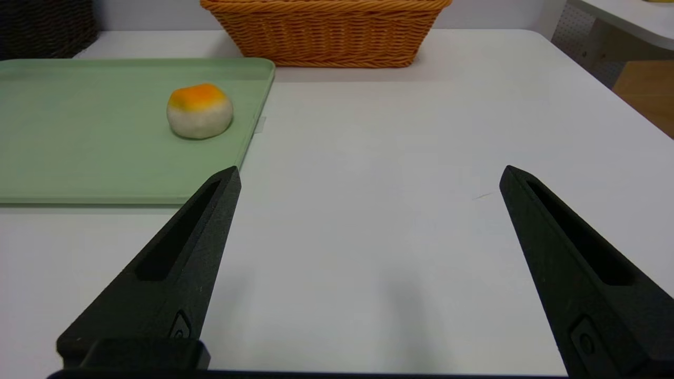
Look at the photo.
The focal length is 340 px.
how far is the green tray @ (79,132) from the spot at (377,257) in real life
A: 326 mm B: 152 mm
A: 326 mm
Need depth of the bun @ (199,111) from the camera.
A: 314 mm B: 200 mm C: 493 mm D: 127 mm
A: 314 mm
Depth of the spot at (570,129) minus depth of the spot at (590,300)?
A: 275 mm B: 128 mm
A: 275 mm
Please compute the straight-line distance between the bun @ (199,111) and the spot at (305,53).
A: 98 mm B: 187 mm
B: 187 mm
